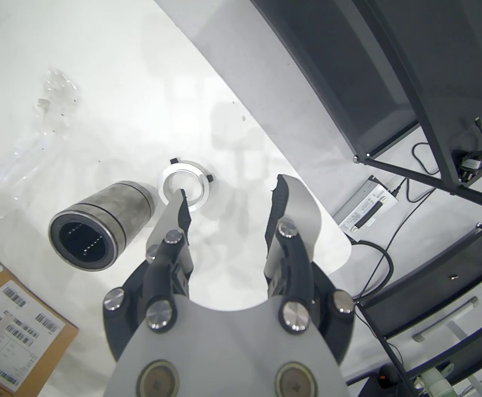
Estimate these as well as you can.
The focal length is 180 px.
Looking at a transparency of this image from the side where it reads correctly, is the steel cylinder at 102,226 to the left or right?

Left

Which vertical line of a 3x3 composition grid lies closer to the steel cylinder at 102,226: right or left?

Left

